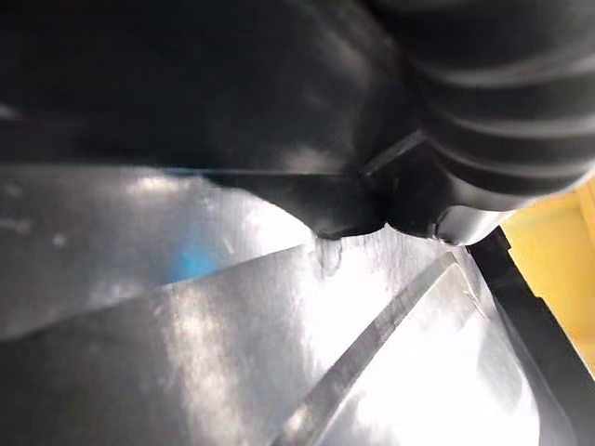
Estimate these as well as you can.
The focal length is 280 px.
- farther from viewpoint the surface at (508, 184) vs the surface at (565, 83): surface at (508, 184)
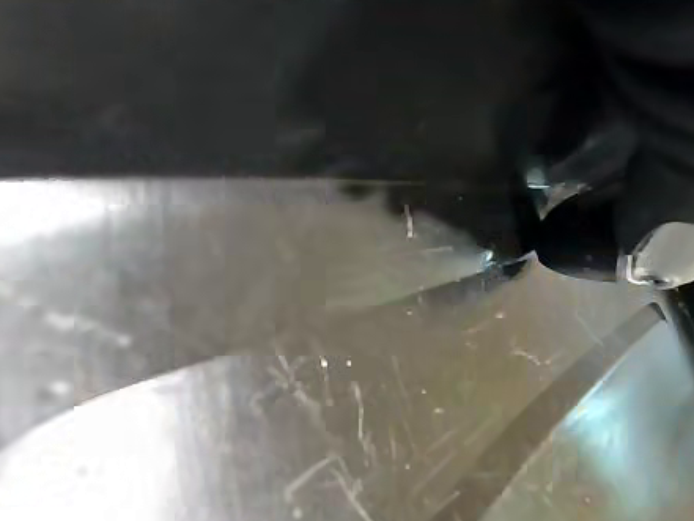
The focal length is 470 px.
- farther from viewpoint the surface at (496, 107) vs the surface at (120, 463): surface at (496, 107)
